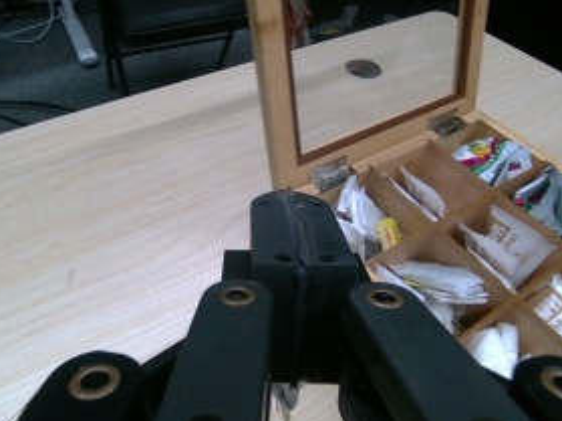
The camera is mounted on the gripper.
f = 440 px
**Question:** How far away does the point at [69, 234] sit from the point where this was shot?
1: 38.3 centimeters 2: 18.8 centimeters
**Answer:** 1

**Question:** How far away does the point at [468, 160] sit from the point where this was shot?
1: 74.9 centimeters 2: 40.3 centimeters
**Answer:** 2

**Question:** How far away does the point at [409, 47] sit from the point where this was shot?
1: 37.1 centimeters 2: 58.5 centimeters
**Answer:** 1

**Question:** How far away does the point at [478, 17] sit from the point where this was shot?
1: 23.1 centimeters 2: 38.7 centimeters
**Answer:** 2

